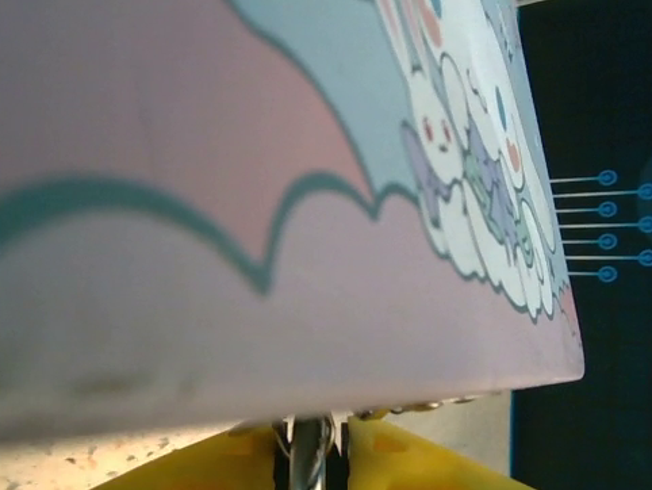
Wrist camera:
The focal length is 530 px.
the spot at x=585, y=48 depth from viewpoint:
64.9 cm
the spot at x=618, y=168 depth:
61.4 cm
range to the spot at x=622, y=8:
63.3 cm
depth to the spot at x=100, y=451:
12.4 cm
the spot at x=598, y=394 depth (from camera):
59.2 cm
Distance (the spot at x=622, y=8, the spot at x=587, y=251):
28.9 cm
the spot at x=587, y=251 camera depth:
61.8 cm
the spot at x=598, y=176 depth:
62.4 cm
